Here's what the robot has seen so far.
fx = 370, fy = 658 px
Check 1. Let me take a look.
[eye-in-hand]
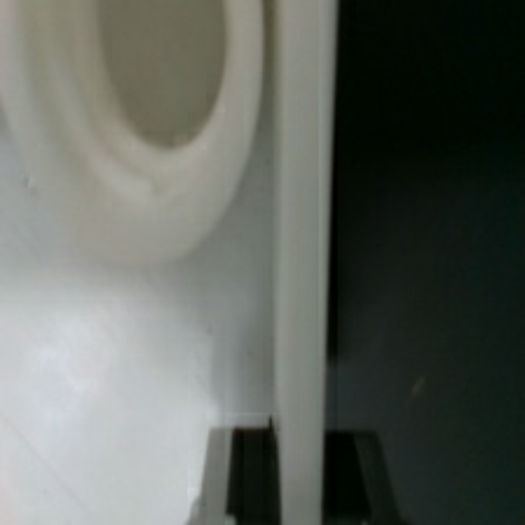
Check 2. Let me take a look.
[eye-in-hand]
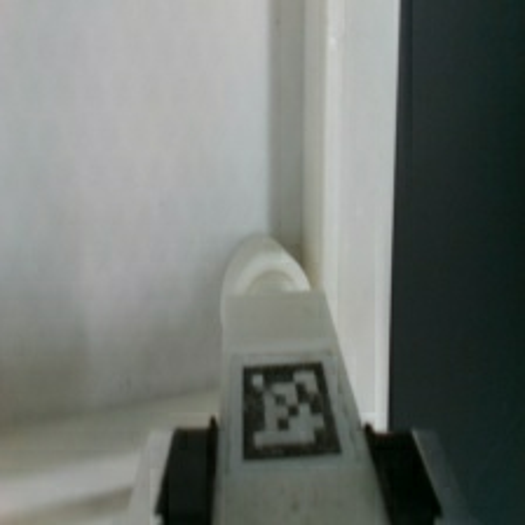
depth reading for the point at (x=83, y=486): 0.120m.
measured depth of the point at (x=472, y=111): 0.169m.
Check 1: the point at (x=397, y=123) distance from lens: 0.100m.
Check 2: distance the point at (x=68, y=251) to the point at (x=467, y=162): 0.170m.
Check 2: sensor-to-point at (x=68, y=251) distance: 0.135m.
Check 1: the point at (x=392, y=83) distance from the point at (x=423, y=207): 0.022m.
